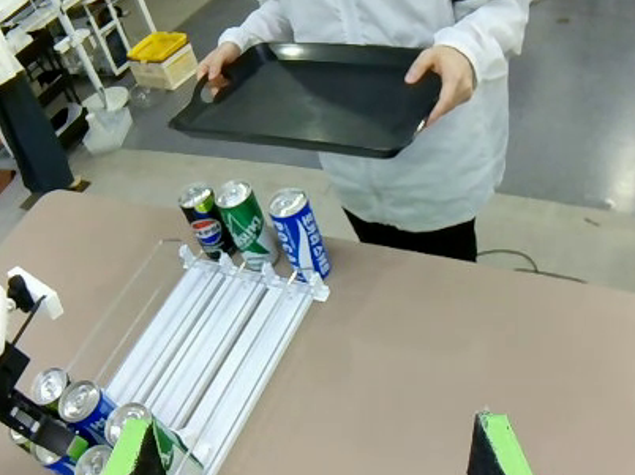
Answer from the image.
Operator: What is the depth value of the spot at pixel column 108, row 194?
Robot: roughly 8.6 ft
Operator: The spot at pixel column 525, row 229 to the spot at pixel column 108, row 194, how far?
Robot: roughly 6.1 ft
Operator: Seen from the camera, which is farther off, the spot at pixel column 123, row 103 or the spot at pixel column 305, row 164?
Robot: the spot at pixel column 123, row 103
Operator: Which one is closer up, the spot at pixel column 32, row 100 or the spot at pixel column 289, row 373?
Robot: the spot at pixel column 289, row 373
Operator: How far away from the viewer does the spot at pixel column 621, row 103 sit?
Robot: roughly 7.3 ft
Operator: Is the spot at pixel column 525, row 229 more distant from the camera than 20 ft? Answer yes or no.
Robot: no
